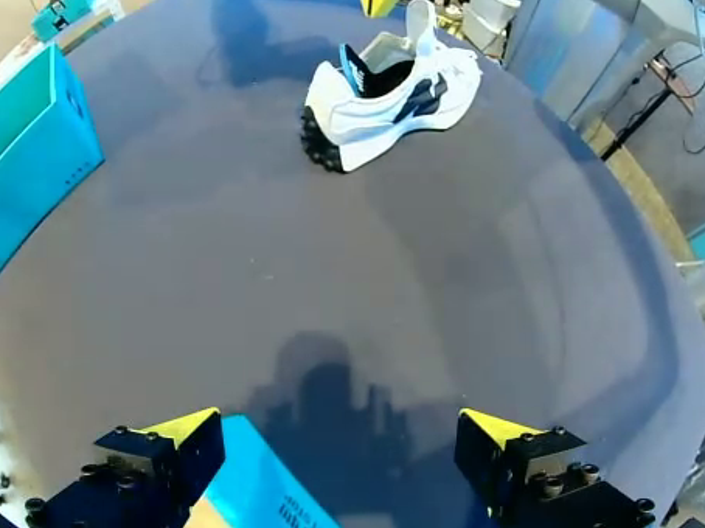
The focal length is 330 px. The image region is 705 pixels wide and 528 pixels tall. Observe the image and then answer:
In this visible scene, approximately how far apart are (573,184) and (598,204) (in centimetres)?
5.3

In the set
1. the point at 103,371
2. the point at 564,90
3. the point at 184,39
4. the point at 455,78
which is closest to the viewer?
the point at 103,371

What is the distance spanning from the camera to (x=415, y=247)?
13.42 inches

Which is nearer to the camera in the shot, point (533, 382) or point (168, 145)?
point (533, 382)

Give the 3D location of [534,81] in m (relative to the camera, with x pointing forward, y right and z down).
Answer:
(0.686, 0.490, -0.501)

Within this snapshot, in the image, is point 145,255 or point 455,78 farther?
point 455,78

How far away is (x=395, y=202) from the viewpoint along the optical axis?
0.359 m

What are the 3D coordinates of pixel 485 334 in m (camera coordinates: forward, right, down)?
(0.312, 0.137, 0.070)

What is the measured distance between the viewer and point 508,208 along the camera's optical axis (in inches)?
14.51

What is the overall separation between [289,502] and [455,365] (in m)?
0.197

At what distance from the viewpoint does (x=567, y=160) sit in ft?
1.356

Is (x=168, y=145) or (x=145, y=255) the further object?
(x=168, y=145)

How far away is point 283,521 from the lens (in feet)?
0.535

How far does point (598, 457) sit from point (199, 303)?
50.0cm

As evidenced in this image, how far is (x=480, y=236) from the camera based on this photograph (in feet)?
1.153

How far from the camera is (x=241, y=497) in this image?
146 millimetres

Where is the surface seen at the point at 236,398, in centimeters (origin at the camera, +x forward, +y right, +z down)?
(27.5, -10.8, 12.4)

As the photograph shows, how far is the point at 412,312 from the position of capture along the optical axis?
1.035ft

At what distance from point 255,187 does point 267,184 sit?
1.5 cm

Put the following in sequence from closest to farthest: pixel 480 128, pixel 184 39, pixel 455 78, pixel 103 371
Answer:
1. pixel 103 371
2. pixel 455 78
3. pixel 480 128
4. pixel 184 39

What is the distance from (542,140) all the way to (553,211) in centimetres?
13.4

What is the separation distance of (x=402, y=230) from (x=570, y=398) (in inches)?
10.80

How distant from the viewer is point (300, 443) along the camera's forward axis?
26.5 centimetres
